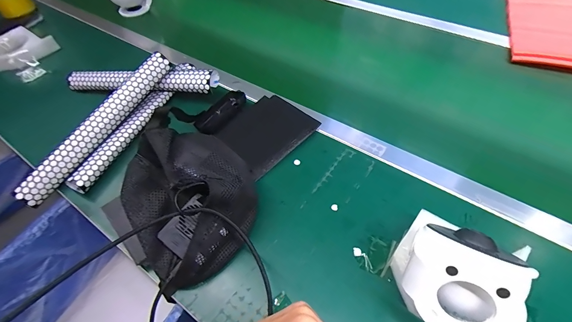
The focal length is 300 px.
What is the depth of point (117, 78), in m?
0.597
